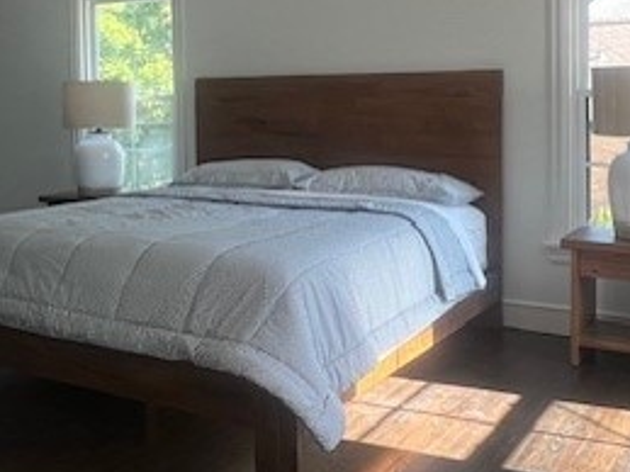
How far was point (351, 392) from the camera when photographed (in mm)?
2910

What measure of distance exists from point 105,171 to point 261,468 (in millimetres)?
3119

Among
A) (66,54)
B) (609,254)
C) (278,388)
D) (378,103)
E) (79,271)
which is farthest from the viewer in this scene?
(66,54)

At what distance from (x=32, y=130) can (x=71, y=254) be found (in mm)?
3473

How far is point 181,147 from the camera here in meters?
5.50

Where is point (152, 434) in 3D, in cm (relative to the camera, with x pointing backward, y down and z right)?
(-311, 68, -57)

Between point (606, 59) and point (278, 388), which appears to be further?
point (606, 59)

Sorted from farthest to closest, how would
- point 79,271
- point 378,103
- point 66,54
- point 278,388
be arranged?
point 66,54 > point 378,103 > point 79,271 > point 278,388

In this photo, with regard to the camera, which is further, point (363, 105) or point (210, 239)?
point (363, 105)

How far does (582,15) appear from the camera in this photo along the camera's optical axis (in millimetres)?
4120

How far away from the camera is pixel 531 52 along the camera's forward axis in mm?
4213

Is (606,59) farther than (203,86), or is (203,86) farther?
(203,86)

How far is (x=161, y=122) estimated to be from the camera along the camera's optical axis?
568 cm

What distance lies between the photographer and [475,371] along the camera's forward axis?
12.5 feet

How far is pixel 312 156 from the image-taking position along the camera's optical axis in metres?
4.81

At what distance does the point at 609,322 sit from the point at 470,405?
1.12 m

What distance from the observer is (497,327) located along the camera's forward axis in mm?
4428

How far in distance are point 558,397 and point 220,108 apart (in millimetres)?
2664

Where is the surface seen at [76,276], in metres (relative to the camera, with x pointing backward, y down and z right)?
(-3.02, 0.13, -0.84)

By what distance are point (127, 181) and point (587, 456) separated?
388 cm

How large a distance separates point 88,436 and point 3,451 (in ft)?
0.95

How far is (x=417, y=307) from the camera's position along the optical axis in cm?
341

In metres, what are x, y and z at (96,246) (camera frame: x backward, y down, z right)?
(-3.06, 0.03, -0.78)
